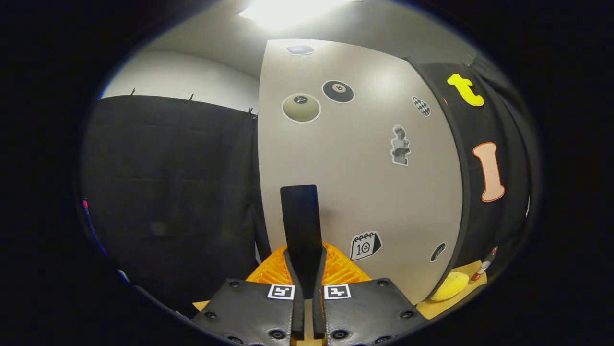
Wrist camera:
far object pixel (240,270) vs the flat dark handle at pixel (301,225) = Pixel (240,270).
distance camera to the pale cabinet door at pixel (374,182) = 0.184m.
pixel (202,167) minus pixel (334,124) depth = 0.723m.
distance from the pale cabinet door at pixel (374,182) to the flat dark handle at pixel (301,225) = 0.109m.
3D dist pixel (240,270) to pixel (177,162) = 0.970m.
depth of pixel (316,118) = 0.184m.
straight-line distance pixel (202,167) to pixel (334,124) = 1.071m.
